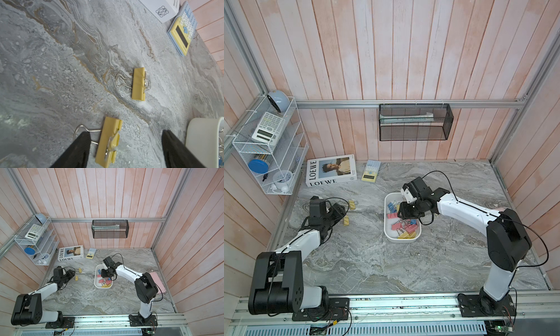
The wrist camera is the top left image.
TCP correction for the unloaded yellow binder clip at pixel (109, 142): left: 2 cm; down: 4 cm
the unloaded yellow binder clip at pixel (109, 142) forward offset from the jaw tips along the gripper's axis: 2 cm
